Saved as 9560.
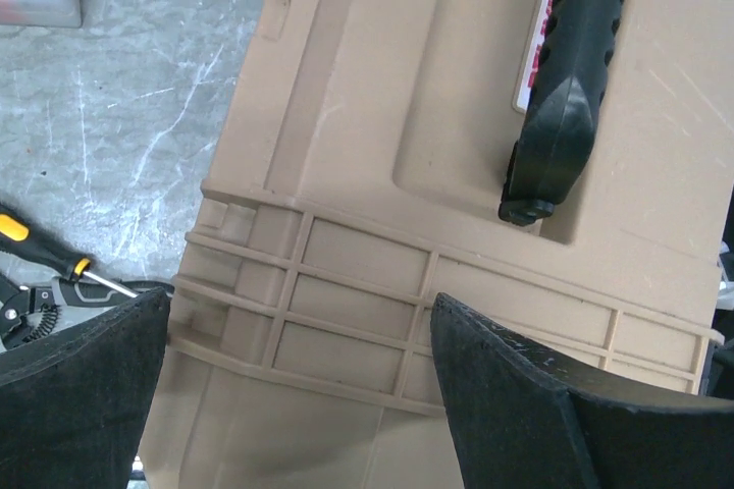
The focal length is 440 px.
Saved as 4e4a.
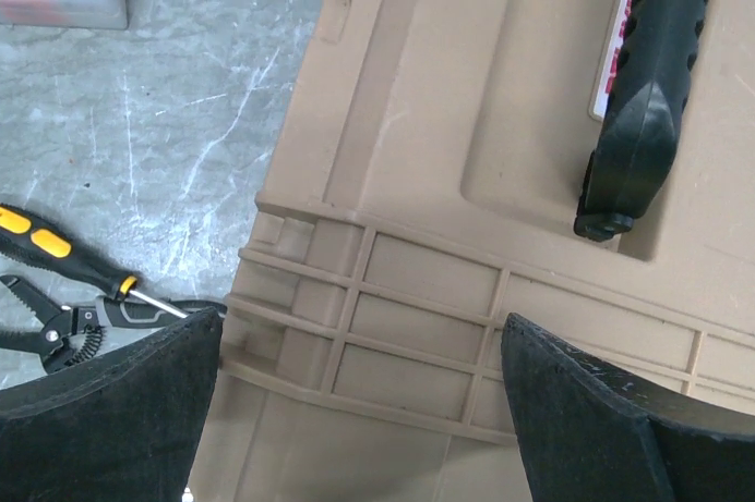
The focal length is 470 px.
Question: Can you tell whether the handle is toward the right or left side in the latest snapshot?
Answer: Right.

